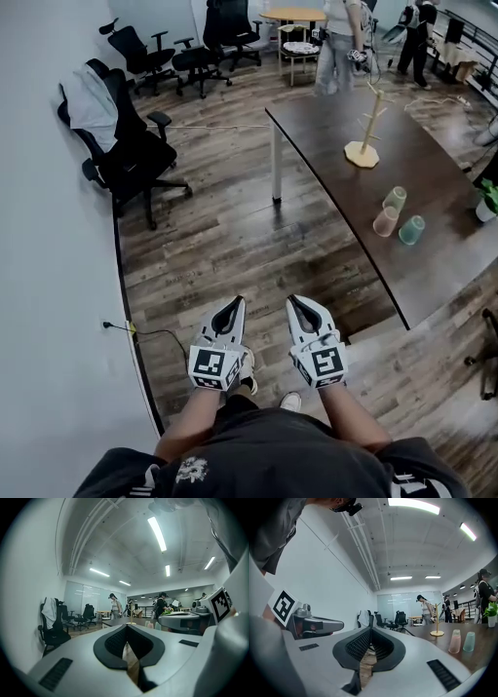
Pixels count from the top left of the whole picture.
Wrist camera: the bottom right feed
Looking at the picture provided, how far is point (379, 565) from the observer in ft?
10.864

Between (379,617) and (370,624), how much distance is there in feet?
6.708

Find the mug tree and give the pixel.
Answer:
[437,622]

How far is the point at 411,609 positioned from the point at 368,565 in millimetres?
3758

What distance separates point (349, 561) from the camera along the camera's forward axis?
1595 mm

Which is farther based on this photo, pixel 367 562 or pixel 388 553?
pixel 388 553

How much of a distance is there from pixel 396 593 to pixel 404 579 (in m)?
1.284

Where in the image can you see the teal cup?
[468, 641]

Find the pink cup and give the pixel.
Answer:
(454,641)

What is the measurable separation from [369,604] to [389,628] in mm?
2026

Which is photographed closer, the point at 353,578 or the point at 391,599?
the point at 353,578

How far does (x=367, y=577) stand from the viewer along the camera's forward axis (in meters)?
3.349

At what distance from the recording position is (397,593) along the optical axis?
4015 mm

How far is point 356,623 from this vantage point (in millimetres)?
1743

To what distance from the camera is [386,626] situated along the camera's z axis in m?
2.728

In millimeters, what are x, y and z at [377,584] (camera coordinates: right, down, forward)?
(341, -796, 3463)

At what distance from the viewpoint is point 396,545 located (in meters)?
2.014

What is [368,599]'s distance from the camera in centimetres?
315.5

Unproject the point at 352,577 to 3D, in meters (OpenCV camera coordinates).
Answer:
(-0.617, -0.653, 1.791)

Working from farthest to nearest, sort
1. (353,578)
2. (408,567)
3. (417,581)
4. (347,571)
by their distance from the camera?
(417,581) > (408,567) > (353,578) > (347,571)
